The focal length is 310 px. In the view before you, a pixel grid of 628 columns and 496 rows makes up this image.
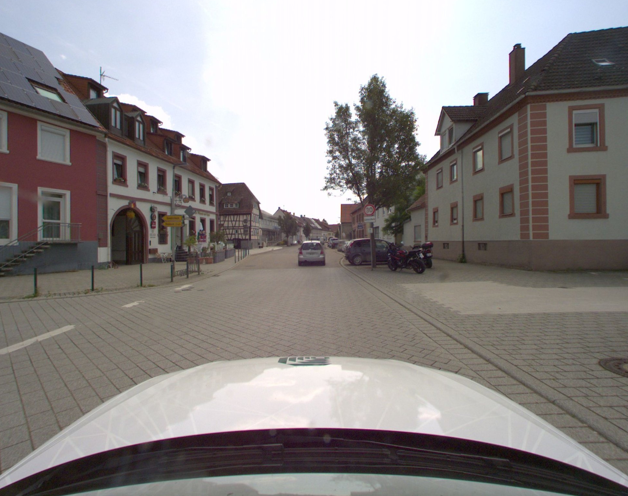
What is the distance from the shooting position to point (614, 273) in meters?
12.0

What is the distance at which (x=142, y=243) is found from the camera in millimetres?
21601

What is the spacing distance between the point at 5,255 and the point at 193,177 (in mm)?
16681

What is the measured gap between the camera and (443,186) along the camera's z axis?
22184 millimetres

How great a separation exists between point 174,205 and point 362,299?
70.4 feet

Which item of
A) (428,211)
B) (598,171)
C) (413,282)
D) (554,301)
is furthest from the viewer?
(428,211)

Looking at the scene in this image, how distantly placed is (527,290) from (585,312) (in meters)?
2.61

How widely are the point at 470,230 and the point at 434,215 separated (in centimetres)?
585

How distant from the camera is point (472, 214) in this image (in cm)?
1823

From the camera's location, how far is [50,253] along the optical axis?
14.3m

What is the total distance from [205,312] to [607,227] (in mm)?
15295

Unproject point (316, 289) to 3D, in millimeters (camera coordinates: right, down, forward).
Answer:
(48, 1300, 10036)

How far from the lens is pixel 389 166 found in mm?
14534

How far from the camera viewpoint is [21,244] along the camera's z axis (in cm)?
1411

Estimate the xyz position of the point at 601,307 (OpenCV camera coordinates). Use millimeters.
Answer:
(5849, 1194, 6755)

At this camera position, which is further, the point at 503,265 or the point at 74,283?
the point at 503,265

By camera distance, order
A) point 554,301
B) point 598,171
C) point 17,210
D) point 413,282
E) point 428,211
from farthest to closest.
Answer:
point 428,211 > point 17,210 > point 598,171 > point 413,282 > point 554,301

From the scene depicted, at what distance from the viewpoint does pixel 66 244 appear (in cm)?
1499

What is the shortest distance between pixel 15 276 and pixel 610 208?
24778 mm

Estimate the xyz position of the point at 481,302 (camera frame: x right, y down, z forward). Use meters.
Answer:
(3.80, 1.23, 7.40)

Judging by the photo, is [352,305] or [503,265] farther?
[503,265]

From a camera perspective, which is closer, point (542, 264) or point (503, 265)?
point (542, 264)

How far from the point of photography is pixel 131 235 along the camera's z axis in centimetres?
2057
